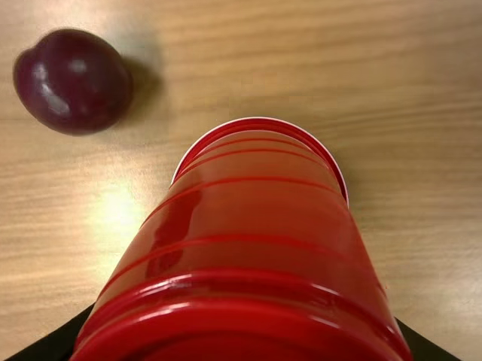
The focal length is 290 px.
Quick check: width of the dark purple ball? No need to be exact.
Answer: about 5 cm
What depth would a depth sensor at the camera report for the dark purple ball? No need to be exact.
Answer: about 13 cm
